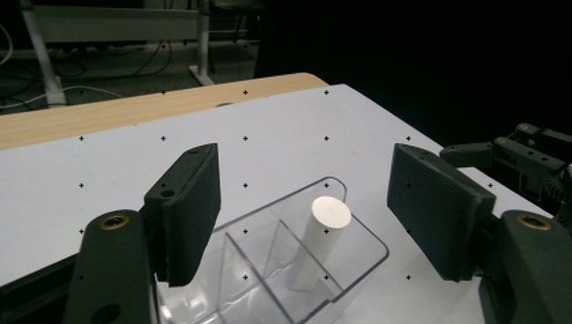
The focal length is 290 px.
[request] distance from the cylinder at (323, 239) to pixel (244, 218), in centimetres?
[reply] about 5.8 cm
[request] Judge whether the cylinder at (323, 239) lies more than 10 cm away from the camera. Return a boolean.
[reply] true
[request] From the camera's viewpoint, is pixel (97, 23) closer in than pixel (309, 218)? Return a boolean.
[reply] false
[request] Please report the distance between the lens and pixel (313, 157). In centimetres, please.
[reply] about 38.3 cm
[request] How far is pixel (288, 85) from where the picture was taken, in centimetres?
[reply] about 56.6 cm
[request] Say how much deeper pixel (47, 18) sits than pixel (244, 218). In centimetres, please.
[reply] about 100.6 cm
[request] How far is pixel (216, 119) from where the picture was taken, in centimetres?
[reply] about 39.7 cm
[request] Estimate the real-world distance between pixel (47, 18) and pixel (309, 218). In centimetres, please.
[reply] about 150.7 cm
